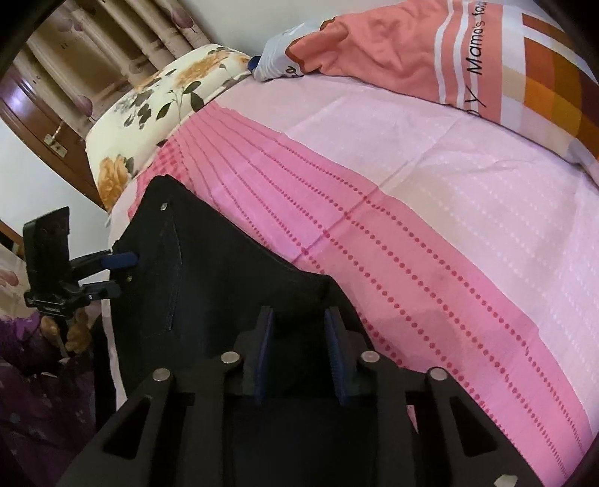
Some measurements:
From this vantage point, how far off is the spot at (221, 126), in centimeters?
approximately 35.3 cm
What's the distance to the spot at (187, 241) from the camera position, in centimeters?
approximately 19.0 cm
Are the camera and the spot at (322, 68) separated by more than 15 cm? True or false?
true
